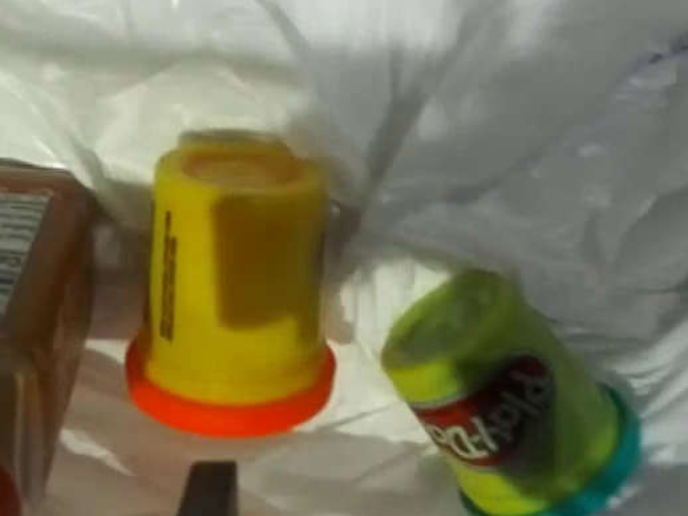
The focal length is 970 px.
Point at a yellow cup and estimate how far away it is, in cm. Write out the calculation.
Pixel: (229, 361)
Opposite edges: (230, 138), (230, 436)
Size in the image = 436 - 138 = 298 px
True size ≈ 6.6 cm
Depth = focal length * true size / size in the image = 970 * 6.6 / 298 = 21.5 cm
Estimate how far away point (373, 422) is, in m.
0.268
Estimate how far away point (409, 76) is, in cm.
21.1
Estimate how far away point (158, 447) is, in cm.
24.9
